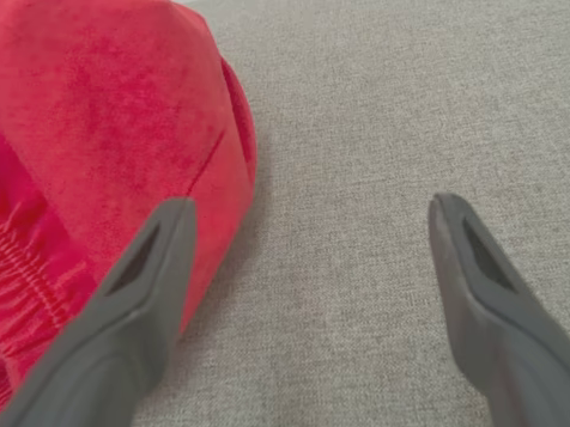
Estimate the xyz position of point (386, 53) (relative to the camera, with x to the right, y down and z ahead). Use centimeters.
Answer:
(5.0, -7.9, 28.3)

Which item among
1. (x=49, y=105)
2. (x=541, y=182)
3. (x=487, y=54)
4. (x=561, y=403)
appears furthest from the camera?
(x=487, y=54)

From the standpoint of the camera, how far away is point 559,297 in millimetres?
167

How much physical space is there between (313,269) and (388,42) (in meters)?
0.146

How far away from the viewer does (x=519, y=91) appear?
0.773 ft

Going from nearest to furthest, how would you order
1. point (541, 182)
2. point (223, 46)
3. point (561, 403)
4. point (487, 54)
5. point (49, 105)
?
1. point (561, 403)
2. point (49, 105)
3. point (541, 182)
4. point (487, 54)
5. point (223, 46)

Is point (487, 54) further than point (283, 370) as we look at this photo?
Yes

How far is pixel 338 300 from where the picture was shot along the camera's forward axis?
187mm

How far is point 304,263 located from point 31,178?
88 mm

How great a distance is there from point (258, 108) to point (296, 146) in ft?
0.127

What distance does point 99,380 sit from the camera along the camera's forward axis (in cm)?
7.7

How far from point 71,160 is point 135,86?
28mm

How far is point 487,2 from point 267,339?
8.68 inches

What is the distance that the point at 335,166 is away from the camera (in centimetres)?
23.1

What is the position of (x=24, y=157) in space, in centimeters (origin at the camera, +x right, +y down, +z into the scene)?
(-6.9, -1.5, 16.1)

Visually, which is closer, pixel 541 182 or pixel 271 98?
pixel 541 182

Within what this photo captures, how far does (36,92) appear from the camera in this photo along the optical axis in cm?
15.9

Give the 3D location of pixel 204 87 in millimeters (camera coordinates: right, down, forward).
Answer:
(-25, -39, 182)

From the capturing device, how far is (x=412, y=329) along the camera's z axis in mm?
173

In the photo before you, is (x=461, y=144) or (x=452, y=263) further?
(x=461, y=144)

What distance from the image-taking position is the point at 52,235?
0.170m

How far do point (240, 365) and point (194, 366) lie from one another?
0.58 inches

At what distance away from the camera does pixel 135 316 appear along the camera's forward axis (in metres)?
0.086
